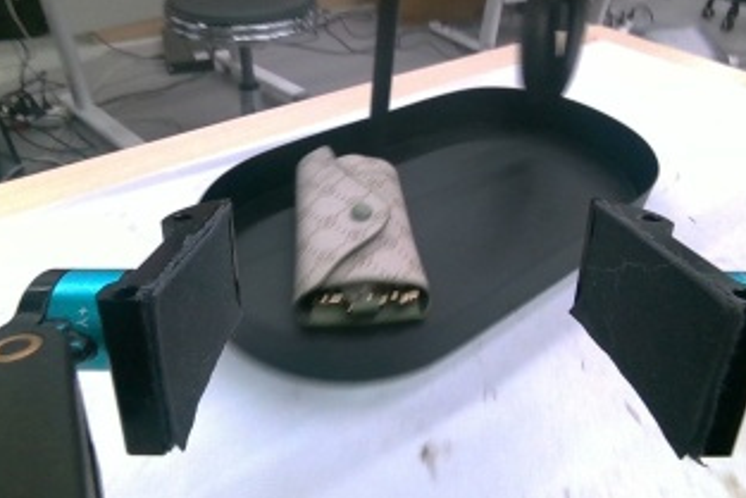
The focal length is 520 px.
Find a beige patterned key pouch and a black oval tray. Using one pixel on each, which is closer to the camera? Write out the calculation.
Beige patterned key pouch: at (361, 275), depth ≈ 23.3 cm
Black oval tray: at (504, 160), depth ≈ 36.6 cm
Compare the depths: 23.3 < 36.6
Answer: beige patterned key pouch
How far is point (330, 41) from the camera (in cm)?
234.9
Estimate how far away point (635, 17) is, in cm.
284.2
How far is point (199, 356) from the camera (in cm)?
8.6
